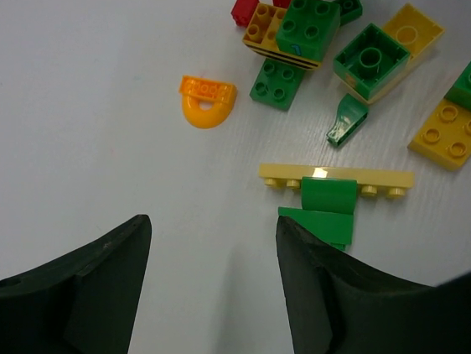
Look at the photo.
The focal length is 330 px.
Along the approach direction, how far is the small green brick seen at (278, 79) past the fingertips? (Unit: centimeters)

Around 14.0 centimeters forward.

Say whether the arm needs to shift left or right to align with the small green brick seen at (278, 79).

Right, I think.

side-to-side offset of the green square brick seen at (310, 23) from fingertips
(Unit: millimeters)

About 61 millimeters to the right, I think.

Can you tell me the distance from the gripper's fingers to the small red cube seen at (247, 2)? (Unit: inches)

7.9 inches.

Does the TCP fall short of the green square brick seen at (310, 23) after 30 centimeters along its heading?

no

